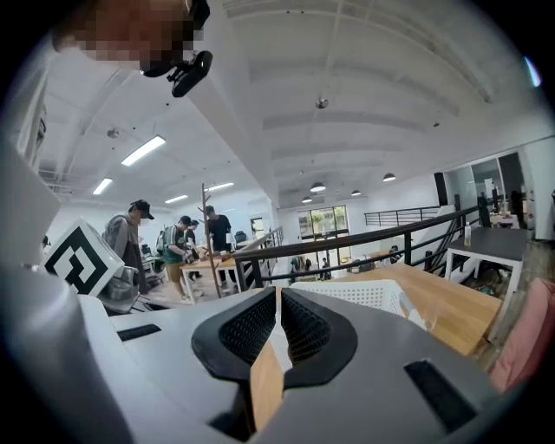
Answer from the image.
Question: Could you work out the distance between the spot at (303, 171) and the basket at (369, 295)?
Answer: About 5.56 m.

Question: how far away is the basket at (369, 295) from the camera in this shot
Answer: About 0.34 m.

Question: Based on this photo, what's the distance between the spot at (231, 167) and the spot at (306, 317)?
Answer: About 5.19 m.

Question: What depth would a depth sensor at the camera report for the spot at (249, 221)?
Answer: About 5.38 m.

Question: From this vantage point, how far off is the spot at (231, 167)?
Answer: About 4.48 m.

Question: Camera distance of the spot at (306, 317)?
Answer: About 0.07 m.

